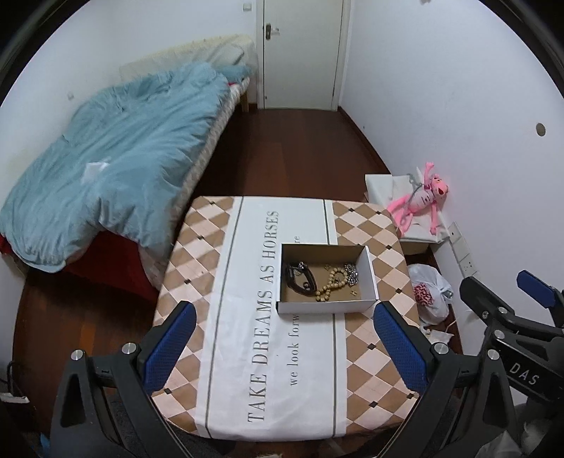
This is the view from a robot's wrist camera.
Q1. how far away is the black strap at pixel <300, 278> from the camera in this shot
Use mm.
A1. 445 mm

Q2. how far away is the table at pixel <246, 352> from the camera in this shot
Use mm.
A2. 351 mm

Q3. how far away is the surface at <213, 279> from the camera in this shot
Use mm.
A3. 436 mm

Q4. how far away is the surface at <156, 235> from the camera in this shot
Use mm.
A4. 451 mm

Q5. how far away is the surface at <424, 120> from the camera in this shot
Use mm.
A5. 834 mm

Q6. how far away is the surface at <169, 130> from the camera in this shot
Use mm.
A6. 616 mm

